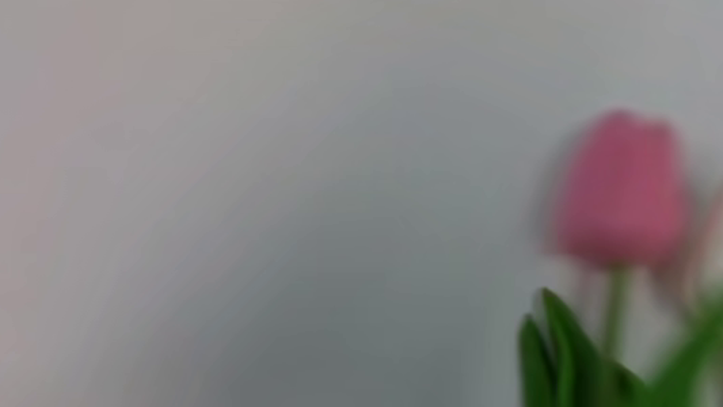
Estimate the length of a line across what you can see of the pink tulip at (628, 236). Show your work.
Actual size ~ 3.7 cm
Edges: (555, 217), (676, 249)
Apparent size = sqrt((676 - 555)**2 + (249 - 217)**2) = 125 px
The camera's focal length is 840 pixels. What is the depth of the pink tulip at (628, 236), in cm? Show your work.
Distance = focal length * actual size / apparent size = 840 * 3.7 / 125 = 24.9 cm
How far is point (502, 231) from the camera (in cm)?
27.2
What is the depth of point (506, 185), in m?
0.28
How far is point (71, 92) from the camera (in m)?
0.29
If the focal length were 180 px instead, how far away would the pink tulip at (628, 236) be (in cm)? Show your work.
Distance = focal length * actual size / apparent size = 180 * 3.7 / 125 = 5.3 cm
